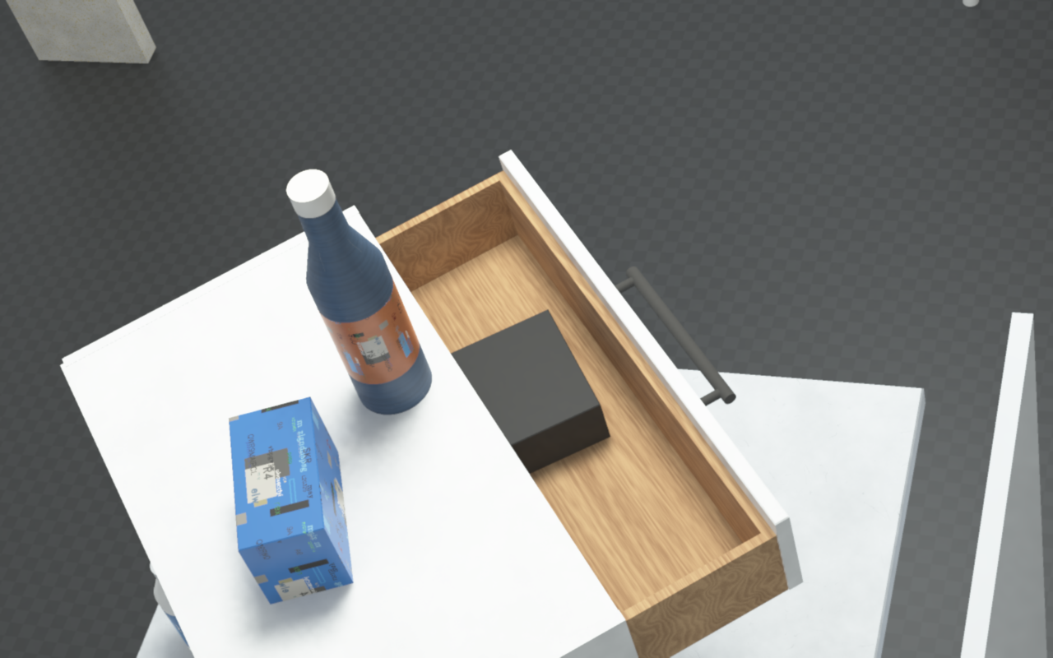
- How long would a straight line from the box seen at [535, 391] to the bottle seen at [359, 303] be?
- 0.21 m
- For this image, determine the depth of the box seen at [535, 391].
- 1.62 m
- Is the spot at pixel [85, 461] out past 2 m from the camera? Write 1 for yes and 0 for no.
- 1
